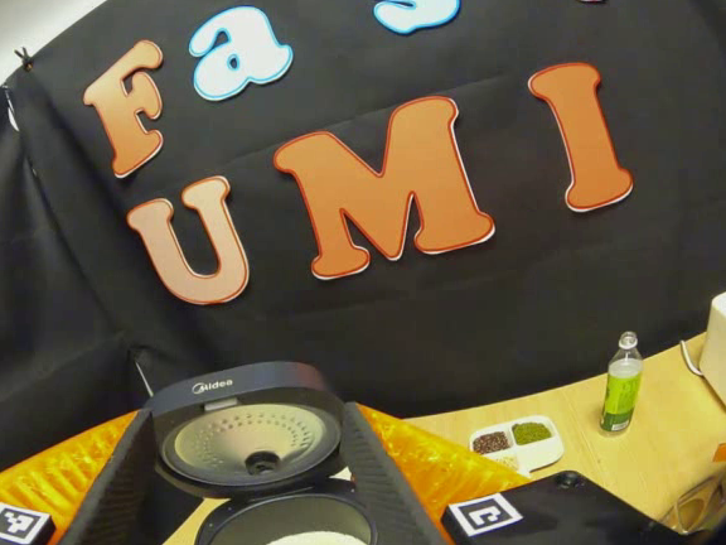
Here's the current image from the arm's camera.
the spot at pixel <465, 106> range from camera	0.653 m
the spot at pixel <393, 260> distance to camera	0.780 m
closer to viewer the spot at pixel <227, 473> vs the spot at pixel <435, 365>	the spot at pixel <227, 473>
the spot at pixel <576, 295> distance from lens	0.701 m
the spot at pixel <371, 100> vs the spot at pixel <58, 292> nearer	the spot at pixel <371, 100>
